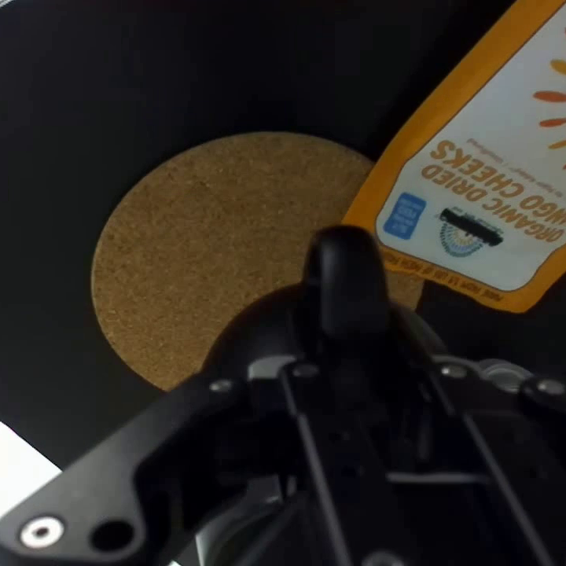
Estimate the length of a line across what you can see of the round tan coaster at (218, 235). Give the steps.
Real size ≈ 15.3 cm
Edge pixels: (103, 334), (322, 139)
Size in pixels = √((322 - 103)² + (334 - 139)²) = 293 px
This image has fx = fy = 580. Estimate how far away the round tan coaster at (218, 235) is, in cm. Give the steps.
Depth = focal length × real size / size in pixels = 580 × 15.3 / 293 = 30.3 cm
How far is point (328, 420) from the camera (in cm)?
10.2
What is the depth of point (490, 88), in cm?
23.7
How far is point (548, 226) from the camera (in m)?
0.29
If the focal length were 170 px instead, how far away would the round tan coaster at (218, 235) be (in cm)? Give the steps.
Depth = focal length × real size / size in pixels = 170 × 15.3 / 293 = 8.9 cm
